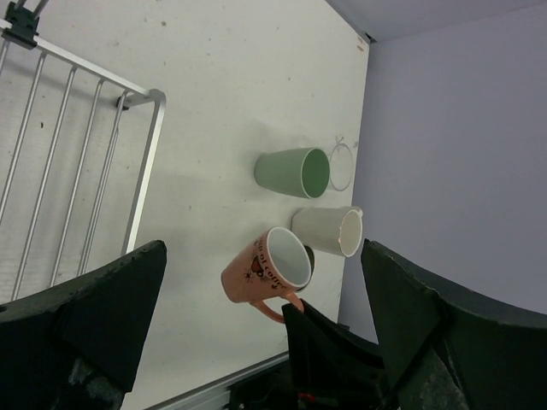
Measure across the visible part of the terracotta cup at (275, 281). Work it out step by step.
Physical span ≈ 8.9 cm
Edges: (245, 248), (302, 311)
Span in pixels = √((302 − 245)² + (311 − 248)²) = 85 px
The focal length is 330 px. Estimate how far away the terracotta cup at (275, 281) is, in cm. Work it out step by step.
Depth = focal length × physical span ÷ span in pixels = 330 × 8.9 ÷ 85 = 34.6 cm
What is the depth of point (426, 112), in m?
0.770
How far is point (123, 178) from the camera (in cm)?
38.6
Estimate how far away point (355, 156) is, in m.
0.816
